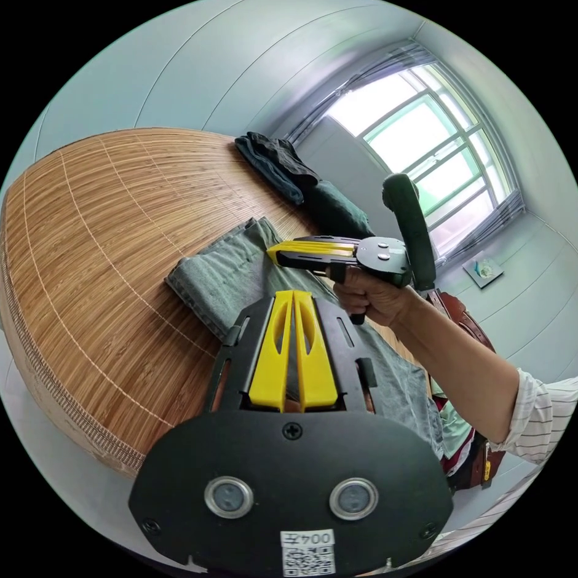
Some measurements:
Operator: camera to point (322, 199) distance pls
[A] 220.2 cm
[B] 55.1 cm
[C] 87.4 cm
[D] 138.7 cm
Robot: B
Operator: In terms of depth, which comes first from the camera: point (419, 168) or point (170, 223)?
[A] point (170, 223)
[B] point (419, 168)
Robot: A
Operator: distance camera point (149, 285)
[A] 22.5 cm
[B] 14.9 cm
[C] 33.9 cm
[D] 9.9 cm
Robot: B
